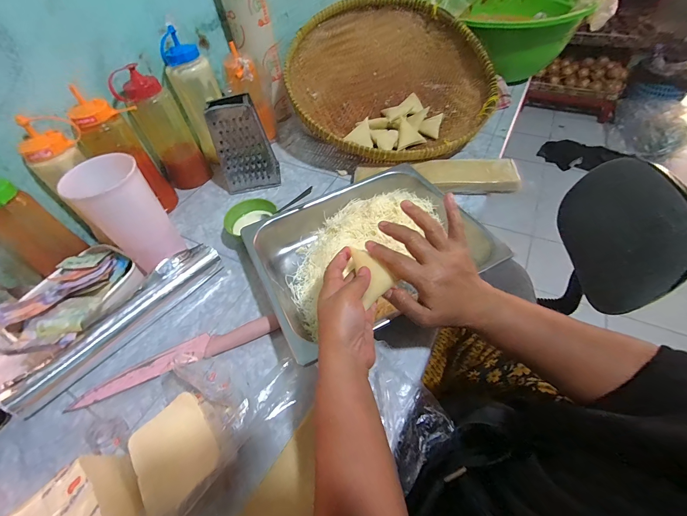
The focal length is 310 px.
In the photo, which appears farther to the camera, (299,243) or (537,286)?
(537,286)

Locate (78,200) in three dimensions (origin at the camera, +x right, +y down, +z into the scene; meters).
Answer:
(-0.314, -0.068, 0.367)

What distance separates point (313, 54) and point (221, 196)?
399mm

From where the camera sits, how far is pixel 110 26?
19.94 inches

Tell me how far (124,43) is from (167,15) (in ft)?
0.34

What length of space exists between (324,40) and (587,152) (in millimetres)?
1703

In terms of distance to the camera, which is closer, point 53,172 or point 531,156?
point 53,172

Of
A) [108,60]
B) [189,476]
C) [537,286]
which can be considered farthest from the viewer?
[537,286]

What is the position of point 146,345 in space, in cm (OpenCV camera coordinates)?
(-28.5, 12.6, 44.8)

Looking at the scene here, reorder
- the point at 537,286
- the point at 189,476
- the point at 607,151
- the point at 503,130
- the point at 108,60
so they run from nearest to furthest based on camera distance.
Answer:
the point at 189,476, the point at 108,60, the point at 503,130, the point at 537,286, the point at 607,151

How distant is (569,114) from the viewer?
2.06 m

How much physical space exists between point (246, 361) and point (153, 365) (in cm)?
13.0

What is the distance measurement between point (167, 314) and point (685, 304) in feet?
5.33

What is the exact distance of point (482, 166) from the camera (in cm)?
57.6

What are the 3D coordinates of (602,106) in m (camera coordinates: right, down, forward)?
(1.573, -0.918, 1.881)

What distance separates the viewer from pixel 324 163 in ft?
2.25

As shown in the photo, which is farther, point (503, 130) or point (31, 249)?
point (503, 130)

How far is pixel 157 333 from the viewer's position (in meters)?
0.46

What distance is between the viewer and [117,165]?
1.296 ft

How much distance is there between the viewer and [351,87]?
2.489ft

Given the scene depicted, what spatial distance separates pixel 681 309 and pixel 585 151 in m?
0.99

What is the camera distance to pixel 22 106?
0.45 m

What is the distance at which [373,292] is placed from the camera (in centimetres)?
34.3
